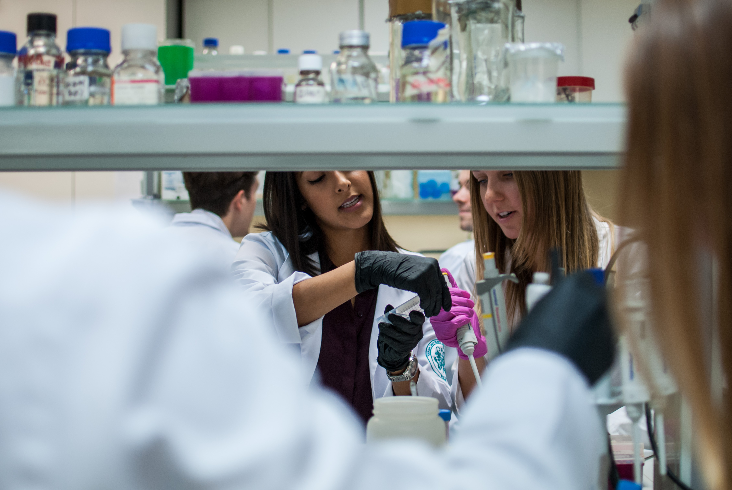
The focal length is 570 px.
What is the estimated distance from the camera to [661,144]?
53 centimetres

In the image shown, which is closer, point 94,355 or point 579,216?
point 94,355

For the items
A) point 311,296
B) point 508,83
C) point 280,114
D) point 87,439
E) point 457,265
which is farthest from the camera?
point 457,265

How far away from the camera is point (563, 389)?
0.49m

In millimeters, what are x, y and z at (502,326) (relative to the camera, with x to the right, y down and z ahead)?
(189, 113, 791)

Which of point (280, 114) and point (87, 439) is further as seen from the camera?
point (280, 114)

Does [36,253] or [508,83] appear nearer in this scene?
[36,253]

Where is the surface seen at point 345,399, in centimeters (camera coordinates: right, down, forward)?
(-5, 41, 151)

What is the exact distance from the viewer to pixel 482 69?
0.83m

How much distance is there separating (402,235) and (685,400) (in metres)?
3.20

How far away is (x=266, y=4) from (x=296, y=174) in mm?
2113

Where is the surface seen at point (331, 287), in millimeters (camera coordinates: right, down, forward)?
(-84, 103, 1398)

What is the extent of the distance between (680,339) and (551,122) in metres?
0.29

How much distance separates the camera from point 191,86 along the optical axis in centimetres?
77

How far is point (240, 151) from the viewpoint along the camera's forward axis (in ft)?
2.25

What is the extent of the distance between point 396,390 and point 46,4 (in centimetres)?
300

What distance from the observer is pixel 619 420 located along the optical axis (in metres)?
1.51

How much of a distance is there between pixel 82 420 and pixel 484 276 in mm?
560

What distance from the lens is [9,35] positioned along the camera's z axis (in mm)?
759

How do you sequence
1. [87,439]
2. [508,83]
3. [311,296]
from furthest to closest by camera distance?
[311,296] → [508,83] → [87,439]

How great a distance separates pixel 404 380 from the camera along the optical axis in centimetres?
129

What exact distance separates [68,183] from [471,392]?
107 inches

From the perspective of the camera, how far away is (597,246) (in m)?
1.53
